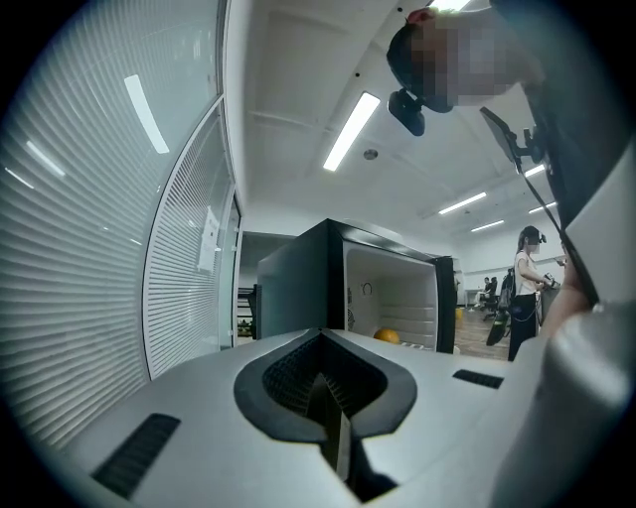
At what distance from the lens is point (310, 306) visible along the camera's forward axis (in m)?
0.165

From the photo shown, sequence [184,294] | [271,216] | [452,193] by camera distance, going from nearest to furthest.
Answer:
1. [184,294]
2. [271,216]
3. [452,193]

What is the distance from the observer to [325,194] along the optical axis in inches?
130.89

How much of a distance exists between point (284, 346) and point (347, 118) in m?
2.011

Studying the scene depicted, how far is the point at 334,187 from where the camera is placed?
10.531 ft

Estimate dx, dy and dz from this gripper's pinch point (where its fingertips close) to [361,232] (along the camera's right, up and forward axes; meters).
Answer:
(0.048, 0.085, 0.077)

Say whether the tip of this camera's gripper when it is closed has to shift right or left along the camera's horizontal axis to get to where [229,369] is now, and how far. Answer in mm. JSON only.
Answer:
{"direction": "left", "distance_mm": 50}

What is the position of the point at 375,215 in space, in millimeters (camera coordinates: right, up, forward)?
(1504, 1085, 3727)

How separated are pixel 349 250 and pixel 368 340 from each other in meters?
0.106

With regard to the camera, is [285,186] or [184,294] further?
[285,186]

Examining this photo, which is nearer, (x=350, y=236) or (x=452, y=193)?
(x=350, y=236)

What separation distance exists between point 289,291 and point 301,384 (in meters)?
0.145

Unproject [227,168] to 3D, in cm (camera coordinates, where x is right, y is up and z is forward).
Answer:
(-93.3, 91.8, 127.6)

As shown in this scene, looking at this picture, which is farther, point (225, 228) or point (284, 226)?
point (284, 226)

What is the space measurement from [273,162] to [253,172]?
0.443 m

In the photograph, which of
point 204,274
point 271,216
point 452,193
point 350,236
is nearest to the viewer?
point 350,236

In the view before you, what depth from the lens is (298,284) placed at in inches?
7.76

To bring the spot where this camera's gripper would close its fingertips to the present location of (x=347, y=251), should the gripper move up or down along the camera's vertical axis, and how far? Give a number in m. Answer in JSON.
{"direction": "up", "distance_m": 0.060}

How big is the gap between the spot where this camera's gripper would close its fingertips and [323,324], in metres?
0.035

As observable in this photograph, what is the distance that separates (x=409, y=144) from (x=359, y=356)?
328.8 centimetres

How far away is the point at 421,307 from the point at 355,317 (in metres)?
0.204

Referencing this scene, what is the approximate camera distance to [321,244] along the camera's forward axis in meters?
0.162

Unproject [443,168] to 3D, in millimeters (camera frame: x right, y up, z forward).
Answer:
(2699, 1913, 2379)

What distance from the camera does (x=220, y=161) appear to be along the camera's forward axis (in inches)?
41.24

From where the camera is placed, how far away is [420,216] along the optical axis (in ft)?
13.544

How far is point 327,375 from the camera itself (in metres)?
0.093

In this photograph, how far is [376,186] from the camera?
3.150m
